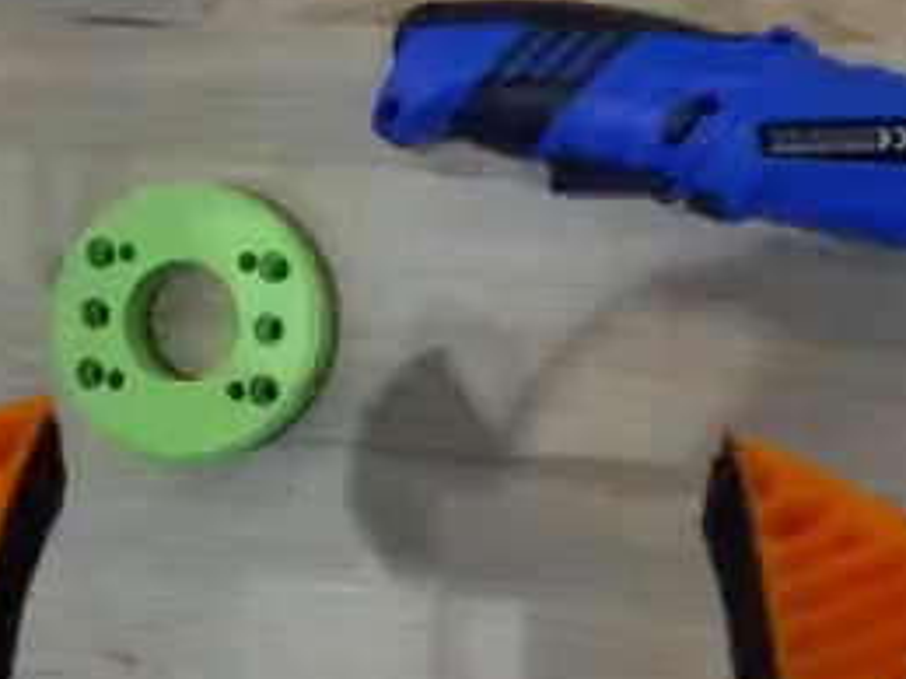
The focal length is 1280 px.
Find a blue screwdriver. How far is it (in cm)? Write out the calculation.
Position in the image: (729, 124)
Endpoints: (789, 223), (817, 47)
Size in pixels = √((817 - 789)² + (223 - 47)²) = 178 px
Actual size ≈ 4.9 cm
Distance from the camera = focal length × actual size / size in pixels = 1280 × 4.9 / 178 = 35.2 cm
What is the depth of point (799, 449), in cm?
37.7
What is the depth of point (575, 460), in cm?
39.4
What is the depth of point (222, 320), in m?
0.417
